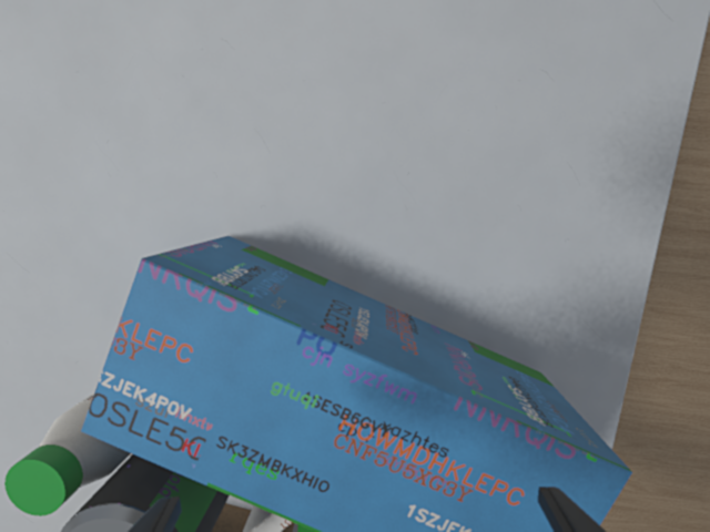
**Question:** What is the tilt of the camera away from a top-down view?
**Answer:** Approximately 10°.

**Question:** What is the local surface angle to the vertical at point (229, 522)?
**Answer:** Approximately 0°.

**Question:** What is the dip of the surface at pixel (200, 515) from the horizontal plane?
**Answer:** Approximately 90°.

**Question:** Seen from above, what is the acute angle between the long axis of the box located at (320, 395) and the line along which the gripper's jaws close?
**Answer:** Approximately 25°.

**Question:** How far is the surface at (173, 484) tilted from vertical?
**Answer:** Approximately 0°.

